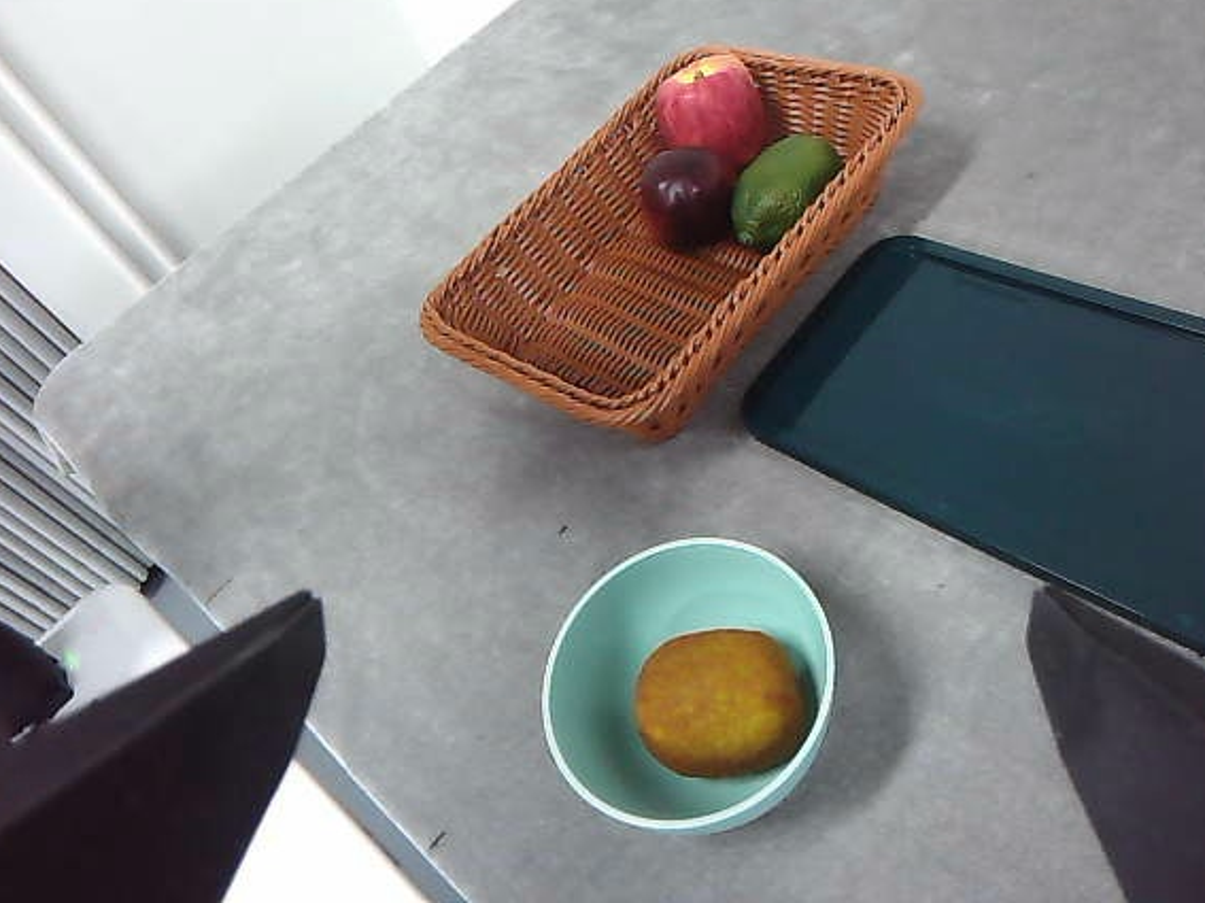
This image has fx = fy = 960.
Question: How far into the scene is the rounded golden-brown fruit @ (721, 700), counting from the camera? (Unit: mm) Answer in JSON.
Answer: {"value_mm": 385}

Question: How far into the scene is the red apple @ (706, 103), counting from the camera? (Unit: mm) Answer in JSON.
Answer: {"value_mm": 597}

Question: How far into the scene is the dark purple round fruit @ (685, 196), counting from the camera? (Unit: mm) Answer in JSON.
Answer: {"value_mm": 568}

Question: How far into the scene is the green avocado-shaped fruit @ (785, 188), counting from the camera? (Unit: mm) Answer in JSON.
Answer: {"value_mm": 548}

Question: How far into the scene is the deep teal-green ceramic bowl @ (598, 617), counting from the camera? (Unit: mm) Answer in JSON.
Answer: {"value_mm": 427}

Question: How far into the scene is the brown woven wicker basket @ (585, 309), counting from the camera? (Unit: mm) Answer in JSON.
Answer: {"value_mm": 607}

